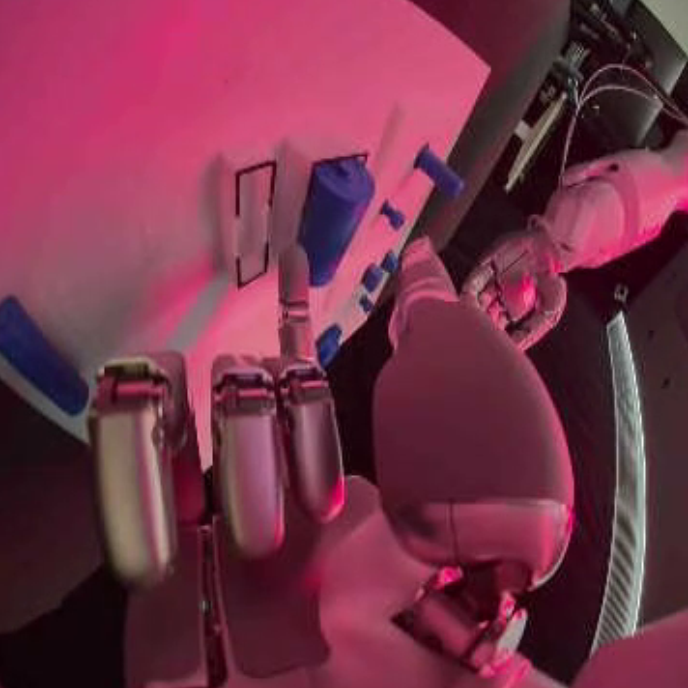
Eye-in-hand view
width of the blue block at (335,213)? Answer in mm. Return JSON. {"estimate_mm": 27}
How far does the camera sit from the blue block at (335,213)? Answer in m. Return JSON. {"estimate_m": 0.114}
